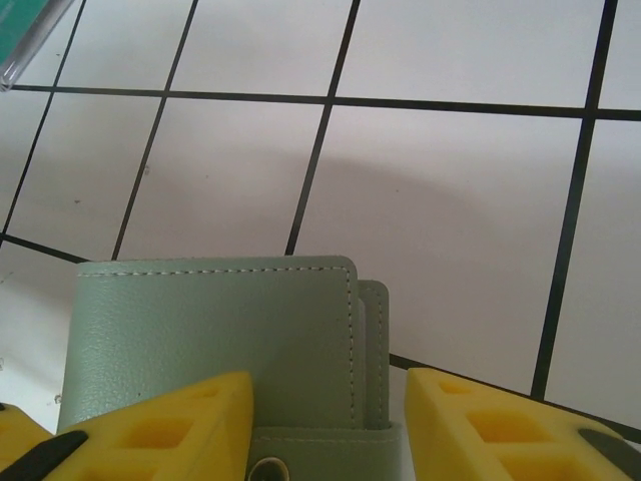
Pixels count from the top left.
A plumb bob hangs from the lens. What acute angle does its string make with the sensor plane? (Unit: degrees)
65
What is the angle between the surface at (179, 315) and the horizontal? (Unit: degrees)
30
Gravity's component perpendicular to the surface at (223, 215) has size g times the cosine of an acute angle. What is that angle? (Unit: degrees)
0
